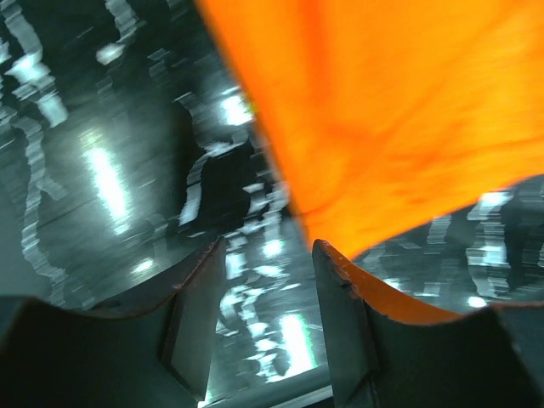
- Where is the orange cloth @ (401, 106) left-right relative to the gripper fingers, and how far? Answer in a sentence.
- Measured sideways from the fingers, the position of the orange cloth @ (401, 106) is 65 mm right.
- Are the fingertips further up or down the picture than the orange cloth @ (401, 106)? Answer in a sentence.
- The fingertips are further down in the picture.
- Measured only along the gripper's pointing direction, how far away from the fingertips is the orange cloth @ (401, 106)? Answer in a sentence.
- The approach-axis offset between the TCP and the orange cloth @ (401, 106) is 61 mm.
